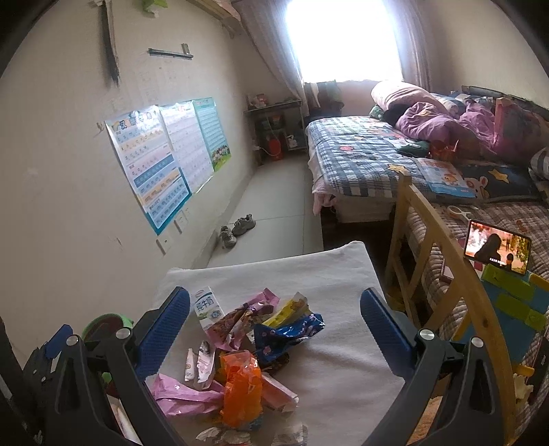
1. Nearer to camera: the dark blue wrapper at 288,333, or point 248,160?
dark blue wrapper at 288,333
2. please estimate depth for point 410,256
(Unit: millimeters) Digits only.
680
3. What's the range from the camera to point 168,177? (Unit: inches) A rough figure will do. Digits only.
39
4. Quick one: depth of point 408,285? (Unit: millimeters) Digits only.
574
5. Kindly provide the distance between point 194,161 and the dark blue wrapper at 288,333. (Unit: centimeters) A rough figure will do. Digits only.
126
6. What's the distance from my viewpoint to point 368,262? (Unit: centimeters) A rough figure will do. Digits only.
44
